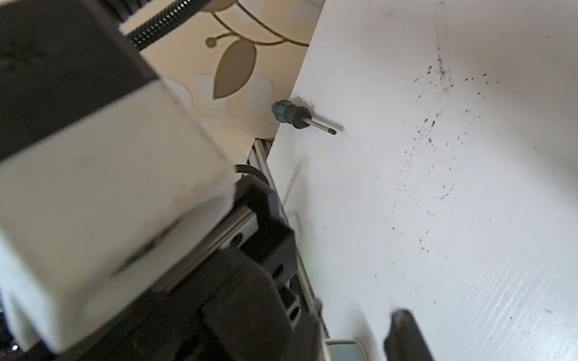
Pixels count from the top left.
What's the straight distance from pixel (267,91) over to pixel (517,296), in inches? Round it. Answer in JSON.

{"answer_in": 22}

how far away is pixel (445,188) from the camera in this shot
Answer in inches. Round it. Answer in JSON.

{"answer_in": 12}

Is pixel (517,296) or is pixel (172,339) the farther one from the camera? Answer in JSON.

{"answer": "pixel (517,296)"}

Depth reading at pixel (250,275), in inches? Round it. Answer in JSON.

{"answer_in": 5}

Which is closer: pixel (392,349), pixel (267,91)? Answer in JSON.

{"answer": "pixel (392,349)"}

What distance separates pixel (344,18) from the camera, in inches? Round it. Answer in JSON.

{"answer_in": 20}

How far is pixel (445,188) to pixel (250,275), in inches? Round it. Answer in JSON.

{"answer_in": 9}

